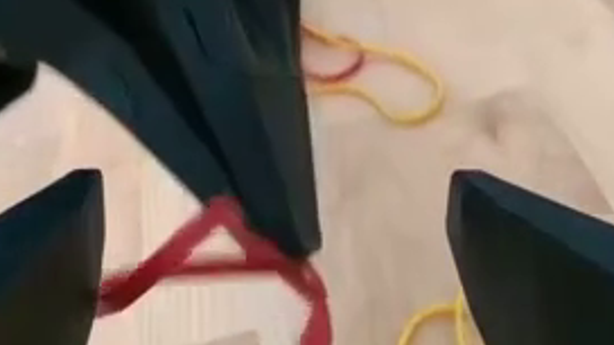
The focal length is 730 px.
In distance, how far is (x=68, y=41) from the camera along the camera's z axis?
0.136 metres

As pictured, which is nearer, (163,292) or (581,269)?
(581,269)

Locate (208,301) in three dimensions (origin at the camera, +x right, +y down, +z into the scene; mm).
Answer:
(-41, 52, 306)

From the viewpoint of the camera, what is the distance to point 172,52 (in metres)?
0.143

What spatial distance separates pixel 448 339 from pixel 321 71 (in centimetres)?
15.4

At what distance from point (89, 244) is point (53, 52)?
61 mm

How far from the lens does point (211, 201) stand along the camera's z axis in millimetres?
136

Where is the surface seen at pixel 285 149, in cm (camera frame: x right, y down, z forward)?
(-0.4, -0.4, 13.6)

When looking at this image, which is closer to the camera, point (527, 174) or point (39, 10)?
point (39, 10)

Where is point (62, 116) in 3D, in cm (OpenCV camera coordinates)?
(-14.2, -3.2, 40.9)

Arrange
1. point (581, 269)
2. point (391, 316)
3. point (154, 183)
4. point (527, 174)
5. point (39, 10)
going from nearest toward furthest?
point (581, 269)
point (39, 10)
point (391, 316)
point (527, 174)
point (154, 183)

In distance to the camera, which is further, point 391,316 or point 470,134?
point 470,134

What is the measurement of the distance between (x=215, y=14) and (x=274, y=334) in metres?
0.185

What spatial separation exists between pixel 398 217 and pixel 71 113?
0.206m

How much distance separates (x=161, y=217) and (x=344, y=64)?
0.119 metres

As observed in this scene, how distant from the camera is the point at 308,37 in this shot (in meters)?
0.392

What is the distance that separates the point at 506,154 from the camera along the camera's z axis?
0.312 meters

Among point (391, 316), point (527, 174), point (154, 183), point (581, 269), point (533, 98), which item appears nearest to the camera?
point (581, 269)

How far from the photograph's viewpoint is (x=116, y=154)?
37.5 centimetres

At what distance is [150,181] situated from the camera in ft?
1.171

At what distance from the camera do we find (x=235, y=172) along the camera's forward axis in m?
0.133

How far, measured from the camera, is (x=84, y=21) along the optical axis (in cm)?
13.3
